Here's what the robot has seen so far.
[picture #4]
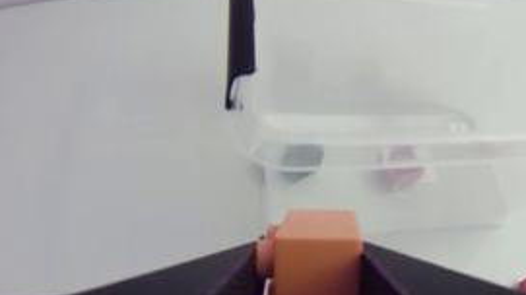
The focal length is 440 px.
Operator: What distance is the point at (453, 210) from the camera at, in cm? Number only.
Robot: 32.3
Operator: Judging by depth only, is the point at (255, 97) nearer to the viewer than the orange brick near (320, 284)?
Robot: No
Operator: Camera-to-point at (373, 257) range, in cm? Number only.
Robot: 8.5
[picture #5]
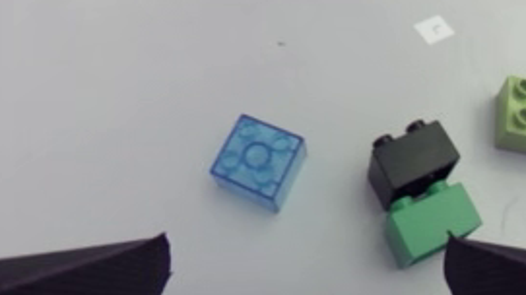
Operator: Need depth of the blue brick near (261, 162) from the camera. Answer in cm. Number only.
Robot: 18.7
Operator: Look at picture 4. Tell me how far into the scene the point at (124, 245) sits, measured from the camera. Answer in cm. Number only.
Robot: 35.1
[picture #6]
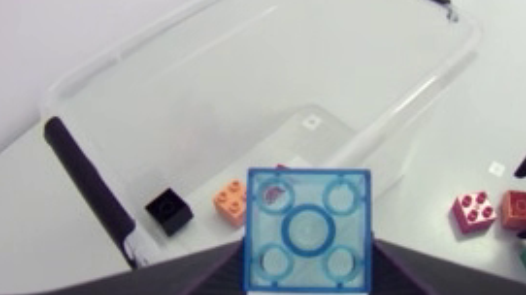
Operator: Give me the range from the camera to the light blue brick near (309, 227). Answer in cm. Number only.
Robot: 10.6
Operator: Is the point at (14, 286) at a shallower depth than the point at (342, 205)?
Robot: No
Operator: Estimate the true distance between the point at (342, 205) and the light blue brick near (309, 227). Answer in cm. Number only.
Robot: 1.0
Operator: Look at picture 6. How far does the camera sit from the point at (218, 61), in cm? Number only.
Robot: 37.1
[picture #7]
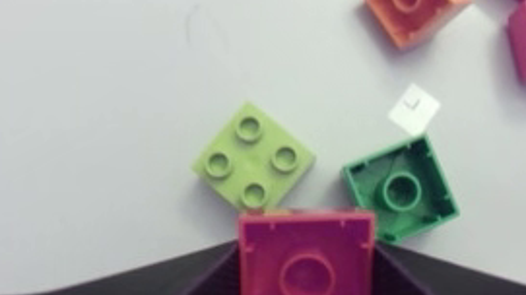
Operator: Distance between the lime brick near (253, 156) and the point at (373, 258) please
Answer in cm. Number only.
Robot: 6.5
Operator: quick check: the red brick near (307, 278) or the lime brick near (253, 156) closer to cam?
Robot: red brick
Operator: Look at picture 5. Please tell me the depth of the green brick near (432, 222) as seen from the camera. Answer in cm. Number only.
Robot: 15.3
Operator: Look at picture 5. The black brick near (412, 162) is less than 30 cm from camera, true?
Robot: Yes
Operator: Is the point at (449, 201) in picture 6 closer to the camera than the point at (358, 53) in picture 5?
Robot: No
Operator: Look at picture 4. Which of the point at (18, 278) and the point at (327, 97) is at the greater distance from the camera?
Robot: point at (327, 97)
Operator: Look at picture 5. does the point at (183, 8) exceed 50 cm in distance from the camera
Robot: No
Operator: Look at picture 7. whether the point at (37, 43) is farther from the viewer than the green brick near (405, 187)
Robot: Yes
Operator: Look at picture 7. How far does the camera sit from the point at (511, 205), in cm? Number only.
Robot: 15.8
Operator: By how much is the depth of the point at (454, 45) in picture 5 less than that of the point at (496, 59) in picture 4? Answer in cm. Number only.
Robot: 16.7
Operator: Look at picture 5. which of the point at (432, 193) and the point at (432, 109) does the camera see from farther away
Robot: point at (432, 109)
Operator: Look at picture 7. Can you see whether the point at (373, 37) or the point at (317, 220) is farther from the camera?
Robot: point at (373, 37)
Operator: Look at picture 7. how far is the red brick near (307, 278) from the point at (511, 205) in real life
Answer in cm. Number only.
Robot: 10.8
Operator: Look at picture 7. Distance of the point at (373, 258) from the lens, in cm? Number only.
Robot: 9.7
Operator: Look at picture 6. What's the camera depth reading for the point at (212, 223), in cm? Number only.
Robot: 40.7
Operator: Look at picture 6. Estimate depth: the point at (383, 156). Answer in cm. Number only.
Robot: 31.5
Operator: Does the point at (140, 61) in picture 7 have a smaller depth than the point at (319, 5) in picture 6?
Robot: Yes
